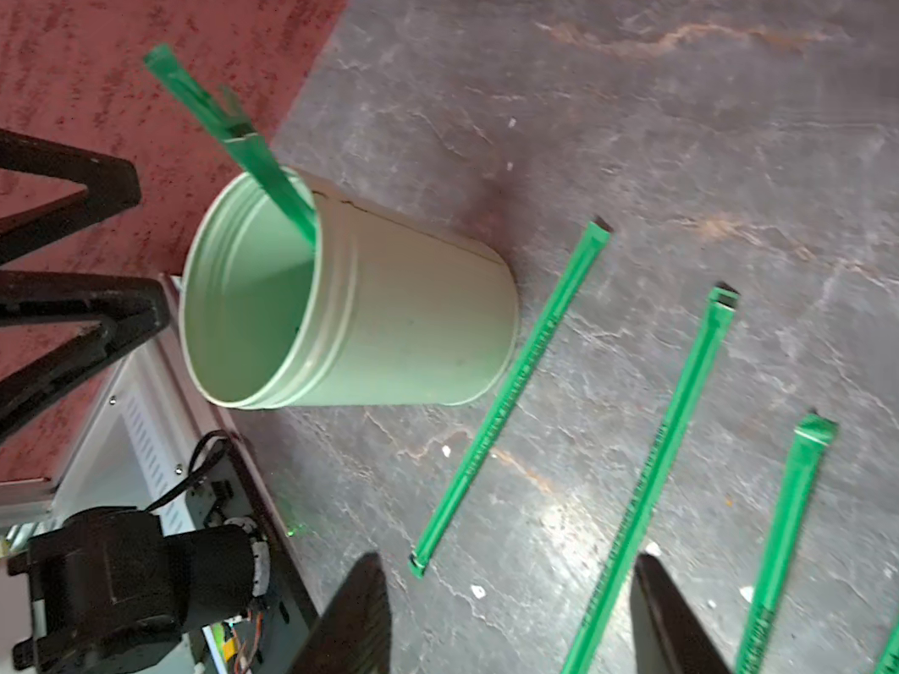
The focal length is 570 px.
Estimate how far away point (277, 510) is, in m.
0.45
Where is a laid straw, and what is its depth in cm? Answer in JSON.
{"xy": [592, 241], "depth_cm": 34.0}
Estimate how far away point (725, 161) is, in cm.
31.0
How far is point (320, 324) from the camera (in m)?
0.24
